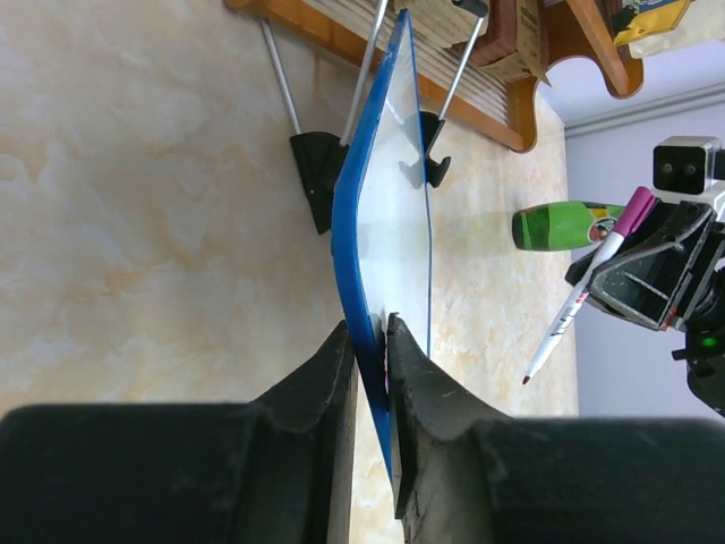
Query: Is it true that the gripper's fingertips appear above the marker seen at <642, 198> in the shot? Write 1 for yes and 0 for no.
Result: 0
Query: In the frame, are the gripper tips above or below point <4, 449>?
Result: above
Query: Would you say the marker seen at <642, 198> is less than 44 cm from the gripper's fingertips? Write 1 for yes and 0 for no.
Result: 1
